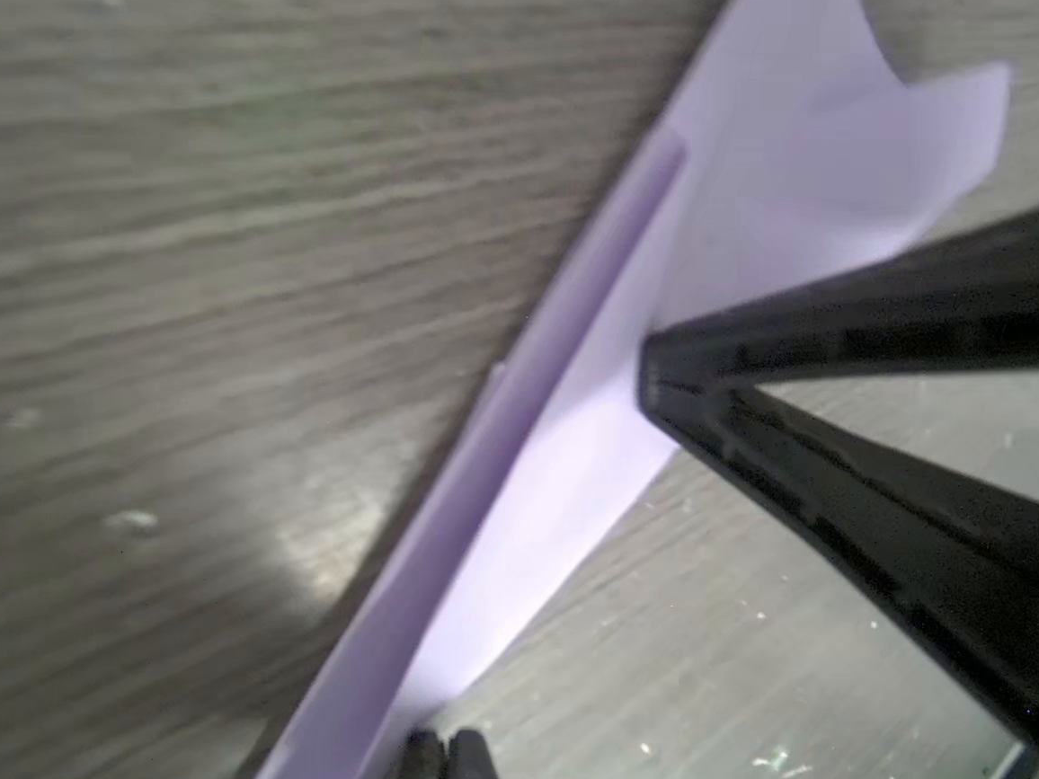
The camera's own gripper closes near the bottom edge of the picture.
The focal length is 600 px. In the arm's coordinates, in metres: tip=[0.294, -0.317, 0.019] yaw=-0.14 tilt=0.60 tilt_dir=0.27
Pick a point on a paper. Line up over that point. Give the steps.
Paper: at (559, 454)
Going straight down, the gripper lands at: (412, 748)
Offset right in the image ~ 0.027 m
Offset up in the image ~ 0.043 m
Image right, in the arm's axes = (cos(yaw), sin(yaw)) = (cos(-0.14), sin(-0.14)) = (0.990, -0.140)
Image up, in the arm's axes = (-sin(yaw), cos(yaw)) = (0.140, 0.990)
Move = offset right * image right + offset up * image up = 0.027 * (0.990, -0.140) + 0.043 * (0.140, 0.990) = (0.033, 0.039) m
New position = tip + move = (0.294, -0.317) + (0.033, 0.039) = (0.327, -0.278) m
Length of the move = sqrt(0.033**2 + 0.039**2) = 0.051 m
Lined up already (within 0.02 m)? 0.051 >= 0.02, so no
